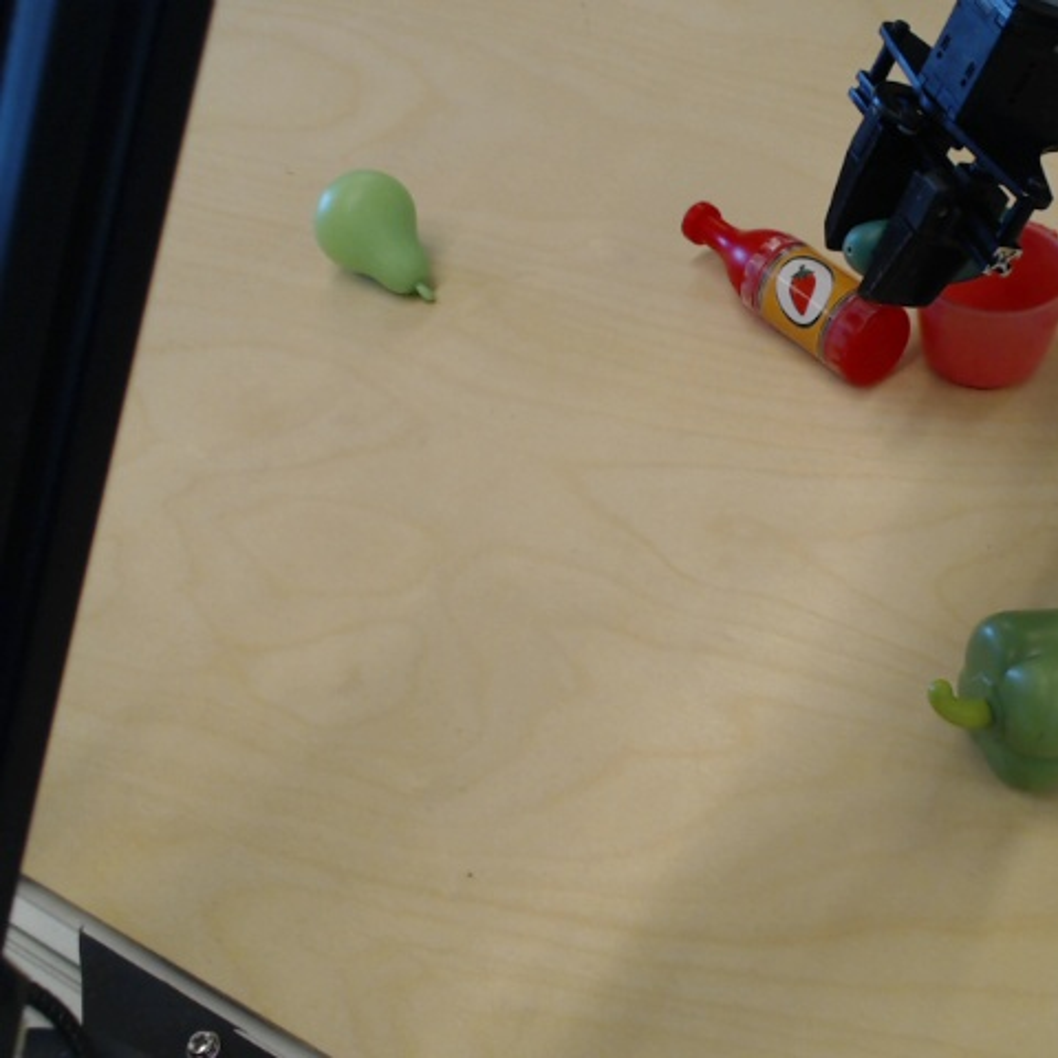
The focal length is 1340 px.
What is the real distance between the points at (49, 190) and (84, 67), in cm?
1.4
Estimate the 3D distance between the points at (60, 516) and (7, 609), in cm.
1.3
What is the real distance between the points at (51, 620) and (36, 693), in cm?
1.1
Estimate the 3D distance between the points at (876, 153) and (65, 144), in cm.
33.9
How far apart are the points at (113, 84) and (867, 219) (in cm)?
35.1
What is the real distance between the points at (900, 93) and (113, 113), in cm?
33.9
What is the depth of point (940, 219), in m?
0.417
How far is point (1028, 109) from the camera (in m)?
0.415
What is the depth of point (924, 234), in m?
0.421
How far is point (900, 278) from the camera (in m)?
0.436
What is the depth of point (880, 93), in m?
0.445
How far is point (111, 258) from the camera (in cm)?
15.3
